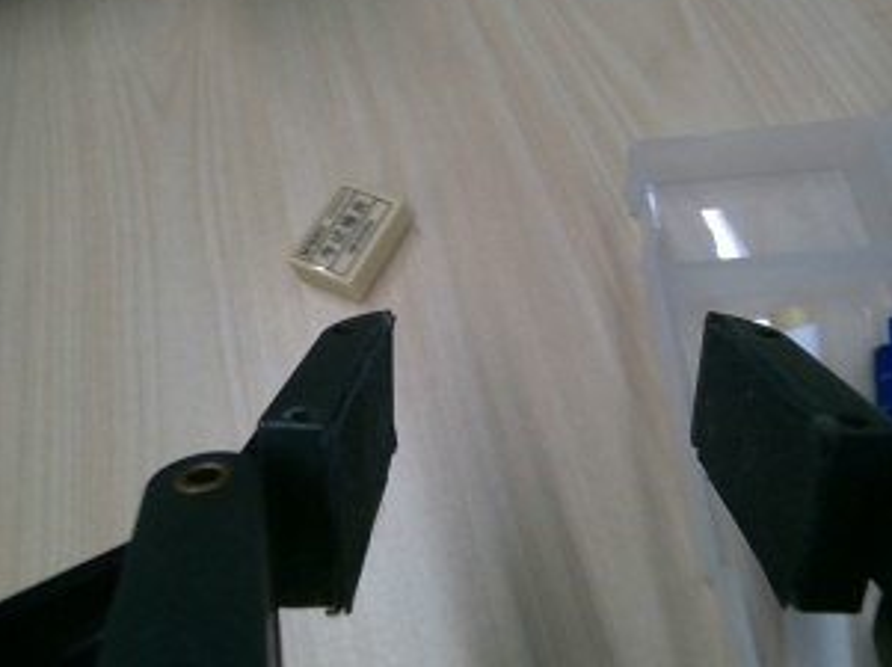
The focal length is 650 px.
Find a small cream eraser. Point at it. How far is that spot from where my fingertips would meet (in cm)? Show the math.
Where the fingertips would meet: pixel (533, 348), depth ≈ 11.2 cm
Small cream eraser: pixel (360, 229), depth ≈ 18.9 cm
Forward = object depth - fingertip depth = 18.9 - 11.2 = 7.7 cm
Right of the fingertips ≈ -4.5 cm
Down from the fingertips ≈ -3.0 cm
Total distance = √(forward² + right² + down²) = √(7.7² + (-4.5)² + (-3.0)²) = 9.4 cm
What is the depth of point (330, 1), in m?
0.26
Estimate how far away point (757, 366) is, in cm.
8.3
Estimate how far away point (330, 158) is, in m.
0.22
